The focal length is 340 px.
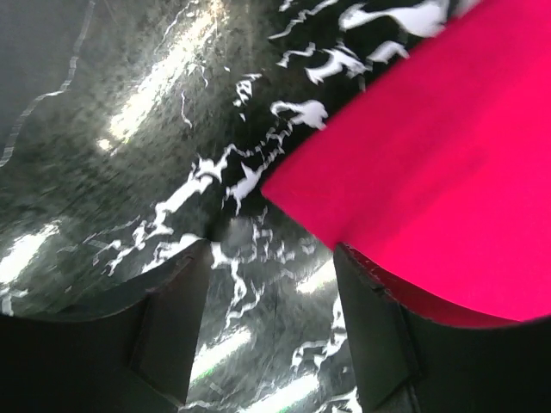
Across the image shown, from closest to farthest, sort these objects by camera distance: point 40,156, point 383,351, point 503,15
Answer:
point 383,351
point 503,15
point 40,156

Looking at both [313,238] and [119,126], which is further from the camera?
[313,238]

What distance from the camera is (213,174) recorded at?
5.43 inches

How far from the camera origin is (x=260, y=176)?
13.8 cm

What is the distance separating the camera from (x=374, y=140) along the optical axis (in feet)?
0.42

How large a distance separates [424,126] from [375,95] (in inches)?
0.88

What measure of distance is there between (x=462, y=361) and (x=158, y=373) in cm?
7.2

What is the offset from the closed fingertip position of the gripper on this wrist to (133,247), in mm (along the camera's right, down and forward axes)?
(-64, -2, 5)

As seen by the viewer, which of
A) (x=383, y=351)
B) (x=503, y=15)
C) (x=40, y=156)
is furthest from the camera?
(x=40, y=156)

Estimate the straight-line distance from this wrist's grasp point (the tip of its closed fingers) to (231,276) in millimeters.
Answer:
27

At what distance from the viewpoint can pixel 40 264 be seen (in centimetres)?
16.0

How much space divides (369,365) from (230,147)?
0.09 metres

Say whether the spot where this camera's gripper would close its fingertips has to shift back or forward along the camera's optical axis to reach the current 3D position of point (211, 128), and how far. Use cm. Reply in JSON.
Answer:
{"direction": "back", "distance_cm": 2.0}

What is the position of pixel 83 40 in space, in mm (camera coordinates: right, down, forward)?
(-67, -59, 116)

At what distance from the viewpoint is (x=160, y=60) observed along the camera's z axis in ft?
0.39

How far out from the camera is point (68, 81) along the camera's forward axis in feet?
0.40

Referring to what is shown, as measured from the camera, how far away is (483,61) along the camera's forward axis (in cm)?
11.4

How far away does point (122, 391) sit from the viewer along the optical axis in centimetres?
6.9

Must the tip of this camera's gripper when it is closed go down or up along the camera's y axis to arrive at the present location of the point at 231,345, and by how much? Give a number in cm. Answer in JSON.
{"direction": "down", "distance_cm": 5.5}

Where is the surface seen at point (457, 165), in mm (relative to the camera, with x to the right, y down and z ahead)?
(72, -18, 133)

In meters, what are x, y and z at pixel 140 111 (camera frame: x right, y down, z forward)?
(-0.052, -0.037, 0.127)

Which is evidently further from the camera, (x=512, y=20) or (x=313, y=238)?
(x=313, y=238)

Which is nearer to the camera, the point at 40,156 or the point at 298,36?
the point at 298,36

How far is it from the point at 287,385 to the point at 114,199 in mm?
144

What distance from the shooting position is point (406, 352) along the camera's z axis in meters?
0.07

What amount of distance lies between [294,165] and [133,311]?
0.08 m

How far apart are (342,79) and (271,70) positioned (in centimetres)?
2.6
